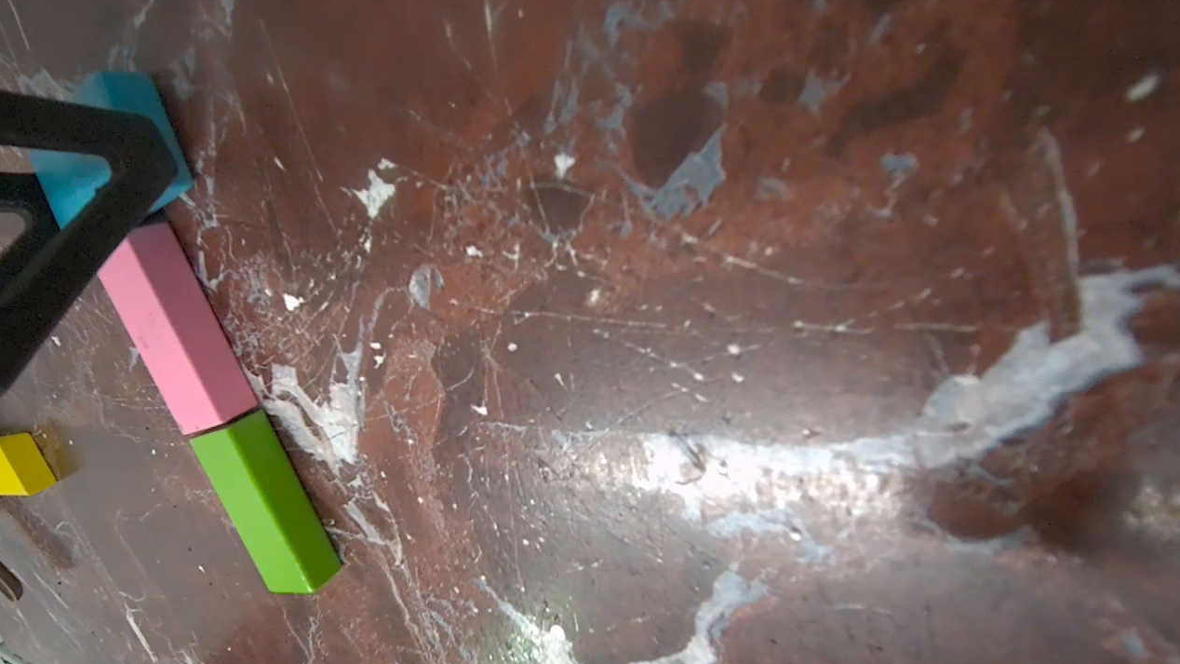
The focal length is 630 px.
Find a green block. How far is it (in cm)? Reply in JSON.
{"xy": [241, 451], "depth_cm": 20.4}
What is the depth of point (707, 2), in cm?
10.0
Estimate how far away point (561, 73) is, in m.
0.116
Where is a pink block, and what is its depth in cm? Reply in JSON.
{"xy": [148, 277], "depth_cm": 19.1}
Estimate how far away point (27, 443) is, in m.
0.344
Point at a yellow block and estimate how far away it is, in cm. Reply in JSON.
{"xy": [18, 474], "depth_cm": 34.0}
